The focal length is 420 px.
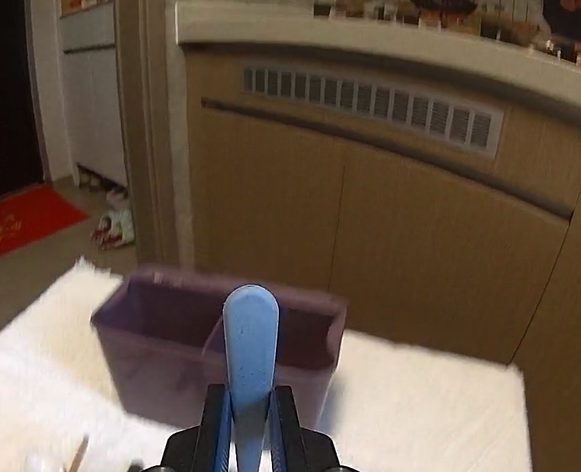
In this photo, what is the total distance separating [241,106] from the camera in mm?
950

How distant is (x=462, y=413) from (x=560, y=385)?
1.470 ft

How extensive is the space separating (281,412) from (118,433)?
285 millimetres

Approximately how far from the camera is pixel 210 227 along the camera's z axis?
3.929ft

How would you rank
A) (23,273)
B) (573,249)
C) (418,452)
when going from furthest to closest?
(23,273) → (573,249) → (418,452)

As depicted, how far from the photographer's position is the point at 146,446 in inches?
11.98

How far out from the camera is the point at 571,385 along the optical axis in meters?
0.61

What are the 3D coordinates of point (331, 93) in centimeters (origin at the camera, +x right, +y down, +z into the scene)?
(8.4, -28.0, 78.4)

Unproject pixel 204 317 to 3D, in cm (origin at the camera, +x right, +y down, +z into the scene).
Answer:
(-7.4, 7.0, 34.9)

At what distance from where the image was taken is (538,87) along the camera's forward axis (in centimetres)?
50.5

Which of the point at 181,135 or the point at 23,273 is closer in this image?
the point at 181,135

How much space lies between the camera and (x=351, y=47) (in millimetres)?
688

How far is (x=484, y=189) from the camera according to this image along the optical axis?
645mm

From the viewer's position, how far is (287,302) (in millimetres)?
332

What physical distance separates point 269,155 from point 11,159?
6.051 feet

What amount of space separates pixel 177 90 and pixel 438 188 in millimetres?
717

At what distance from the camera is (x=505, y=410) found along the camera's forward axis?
35.9 cm

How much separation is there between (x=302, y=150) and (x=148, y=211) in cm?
51.9

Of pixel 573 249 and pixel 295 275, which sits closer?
pixel 573 249

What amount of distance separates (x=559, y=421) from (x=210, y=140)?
1050mm

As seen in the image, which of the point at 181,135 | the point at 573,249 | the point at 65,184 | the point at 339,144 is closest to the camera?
the point at 573,249

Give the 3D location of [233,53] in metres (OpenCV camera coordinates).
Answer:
(-0.122, -0.432, 0.904)

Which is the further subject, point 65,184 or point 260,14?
point 65,184
